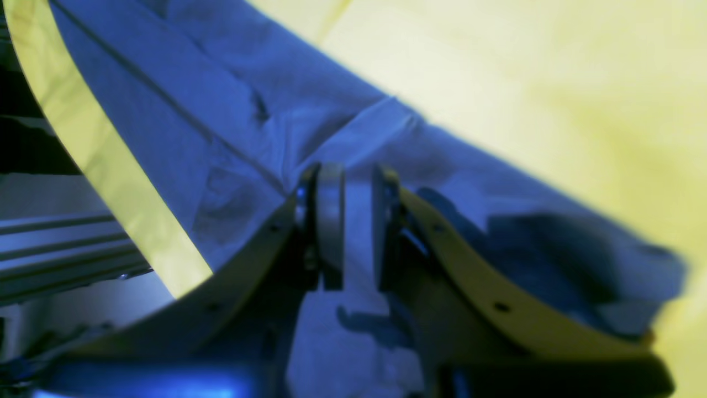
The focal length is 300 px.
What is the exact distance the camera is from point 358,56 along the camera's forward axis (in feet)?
0.643

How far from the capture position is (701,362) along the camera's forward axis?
0.143 metres

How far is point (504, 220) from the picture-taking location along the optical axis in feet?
0.517

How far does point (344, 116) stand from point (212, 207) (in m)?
0.120

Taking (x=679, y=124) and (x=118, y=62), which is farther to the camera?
(x=118, y=62)

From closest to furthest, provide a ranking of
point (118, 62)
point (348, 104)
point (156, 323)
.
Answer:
point (156, 323)
point (348, 104)
point (118, 62)

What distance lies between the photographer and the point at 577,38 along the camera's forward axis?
0.155 metres

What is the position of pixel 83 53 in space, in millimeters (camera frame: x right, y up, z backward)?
(-265, 142, -292)

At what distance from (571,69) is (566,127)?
0.030 m

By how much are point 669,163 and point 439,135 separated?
110 millimetres

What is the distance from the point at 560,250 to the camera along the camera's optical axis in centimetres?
14.9

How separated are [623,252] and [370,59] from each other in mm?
171

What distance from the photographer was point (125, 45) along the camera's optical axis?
270mm

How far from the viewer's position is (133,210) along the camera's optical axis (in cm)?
28.0

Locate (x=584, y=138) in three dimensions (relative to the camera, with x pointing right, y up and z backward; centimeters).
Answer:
(11.9, 3.2, -15.6)

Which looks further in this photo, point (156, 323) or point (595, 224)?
point (595, 224)

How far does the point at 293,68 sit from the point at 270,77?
2.0cm

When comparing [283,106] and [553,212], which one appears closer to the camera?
[553,212]

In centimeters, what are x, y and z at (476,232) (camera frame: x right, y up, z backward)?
(6.6, -1.8, -16.3)

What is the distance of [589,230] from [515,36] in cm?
10.9

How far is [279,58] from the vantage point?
21.7 cm

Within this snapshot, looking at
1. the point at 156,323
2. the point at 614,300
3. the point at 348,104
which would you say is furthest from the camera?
the point at 348,104

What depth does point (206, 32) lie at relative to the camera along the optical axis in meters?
0.240
